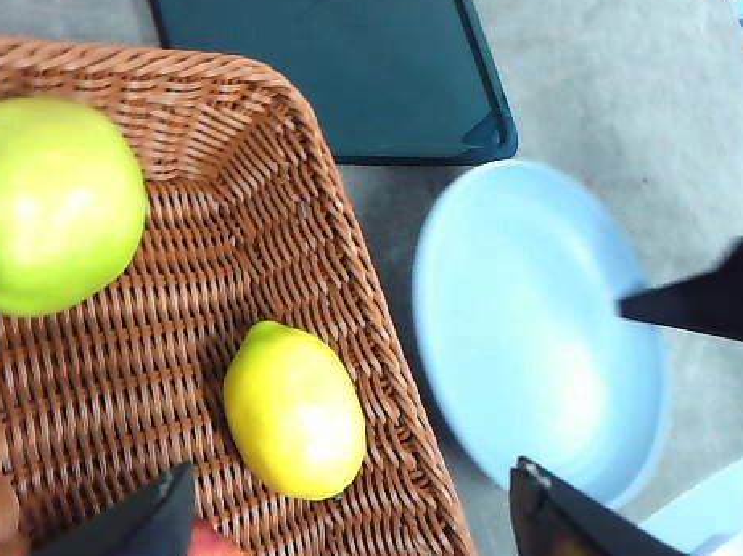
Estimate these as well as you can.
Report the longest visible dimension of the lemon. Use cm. 7.9 cm.
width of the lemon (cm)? 5.5 cm.
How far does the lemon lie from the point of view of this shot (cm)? 29.3 cm.
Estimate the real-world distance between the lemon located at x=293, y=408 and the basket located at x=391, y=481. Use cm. 6.8 cm.
